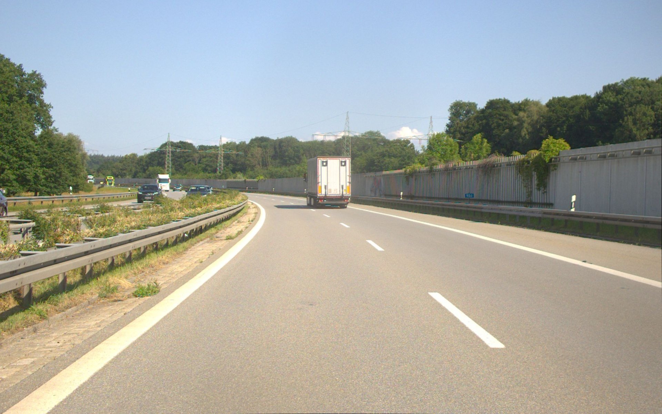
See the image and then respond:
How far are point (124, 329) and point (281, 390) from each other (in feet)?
14.0

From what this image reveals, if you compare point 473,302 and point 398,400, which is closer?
point 398,400

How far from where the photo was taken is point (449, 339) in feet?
38.6

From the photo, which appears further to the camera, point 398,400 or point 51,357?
point 51,357

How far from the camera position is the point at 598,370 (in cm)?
988

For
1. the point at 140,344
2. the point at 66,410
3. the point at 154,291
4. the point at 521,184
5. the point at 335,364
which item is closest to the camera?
the point at 66,410

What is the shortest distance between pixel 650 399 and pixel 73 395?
4199 mm

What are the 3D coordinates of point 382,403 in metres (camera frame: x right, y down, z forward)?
(0.38, 1.41, 8.35)

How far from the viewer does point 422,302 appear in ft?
51.2

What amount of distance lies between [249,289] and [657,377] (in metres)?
8.90

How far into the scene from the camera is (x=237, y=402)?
8.49 metres

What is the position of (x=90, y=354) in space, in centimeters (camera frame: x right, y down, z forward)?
(-219, 138, 1085)

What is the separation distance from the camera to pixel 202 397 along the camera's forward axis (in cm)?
862

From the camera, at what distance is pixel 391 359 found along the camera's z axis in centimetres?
1046

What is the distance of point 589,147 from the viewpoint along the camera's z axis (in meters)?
46.8

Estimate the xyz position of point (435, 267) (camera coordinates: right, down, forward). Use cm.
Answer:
(203, 122, 2248)

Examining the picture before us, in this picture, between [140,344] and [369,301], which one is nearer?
[140,344]

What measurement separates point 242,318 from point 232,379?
4.47 m

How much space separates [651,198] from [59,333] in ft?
96.6

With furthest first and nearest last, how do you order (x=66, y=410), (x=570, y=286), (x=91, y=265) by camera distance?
(x=570, y=286) → (x=91, y=265) → (x=66, y=410)

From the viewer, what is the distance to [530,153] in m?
58.0

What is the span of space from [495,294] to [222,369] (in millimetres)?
7745

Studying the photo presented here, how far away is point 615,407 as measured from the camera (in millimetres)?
8162
